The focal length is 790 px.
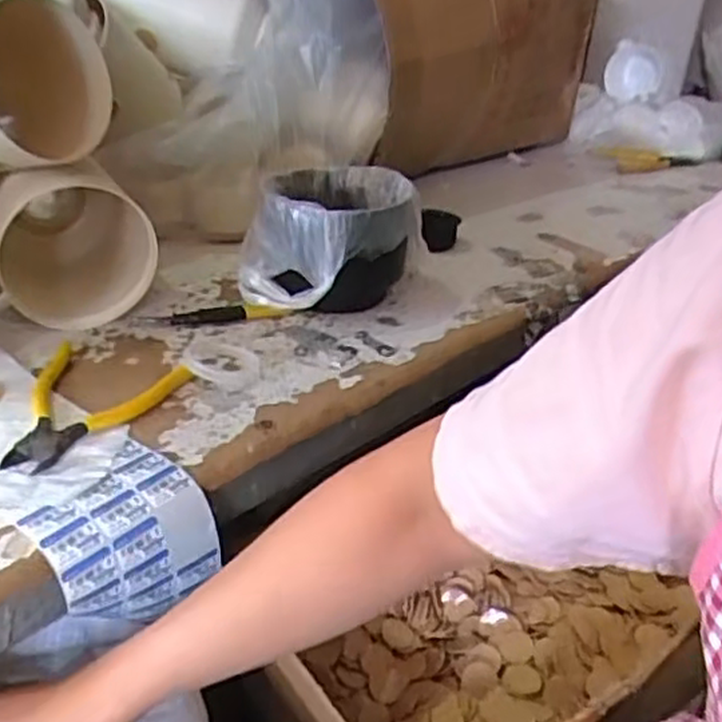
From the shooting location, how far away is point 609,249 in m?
0.954

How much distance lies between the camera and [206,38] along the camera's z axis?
105.8 centimetres

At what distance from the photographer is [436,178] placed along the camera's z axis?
46.30 inches

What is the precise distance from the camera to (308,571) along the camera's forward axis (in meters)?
0.434

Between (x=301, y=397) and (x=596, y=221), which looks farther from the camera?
(x=596, y=221)

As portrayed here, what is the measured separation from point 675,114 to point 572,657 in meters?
1.028

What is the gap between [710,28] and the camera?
236.8 cm

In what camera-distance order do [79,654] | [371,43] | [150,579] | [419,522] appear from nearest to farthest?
[419,522], [150,579], [79,654], [371,43]

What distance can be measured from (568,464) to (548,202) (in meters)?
0.875

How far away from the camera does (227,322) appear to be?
28.67 inches

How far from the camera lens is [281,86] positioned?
2.869 feet

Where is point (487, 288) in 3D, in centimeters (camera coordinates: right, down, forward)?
(13.2, -7.7, 83.0)

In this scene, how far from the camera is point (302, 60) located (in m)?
0.888

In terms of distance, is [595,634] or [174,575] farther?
[595,634]

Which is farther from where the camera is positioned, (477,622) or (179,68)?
(179,68)

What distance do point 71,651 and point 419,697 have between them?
0.303m

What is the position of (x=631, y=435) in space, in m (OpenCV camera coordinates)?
(0.092, 0.025, 0.273)

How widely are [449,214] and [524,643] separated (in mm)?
500

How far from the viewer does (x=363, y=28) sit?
3.094 ft

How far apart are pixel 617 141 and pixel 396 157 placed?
20.99 inches

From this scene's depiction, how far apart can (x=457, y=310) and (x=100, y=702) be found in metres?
0.481

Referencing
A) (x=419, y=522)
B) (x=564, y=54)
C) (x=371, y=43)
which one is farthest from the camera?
(x=564, y=54)

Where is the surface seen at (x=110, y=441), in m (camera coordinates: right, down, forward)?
(-0.178, 0.058, 0.556)
